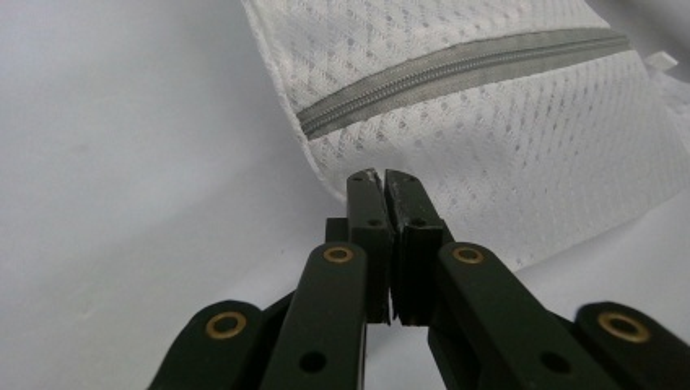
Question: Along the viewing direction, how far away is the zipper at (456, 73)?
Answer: 14.3cm

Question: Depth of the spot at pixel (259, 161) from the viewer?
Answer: 14.4cm

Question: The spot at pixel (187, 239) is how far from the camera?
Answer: 12.6cm

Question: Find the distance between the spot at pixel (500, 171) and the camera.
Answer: 15.5cm

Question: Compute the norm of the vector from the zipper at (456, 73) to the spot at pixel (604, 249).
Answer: 13.0cm

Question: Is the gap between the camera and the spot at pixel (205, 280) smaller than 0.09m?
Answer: no

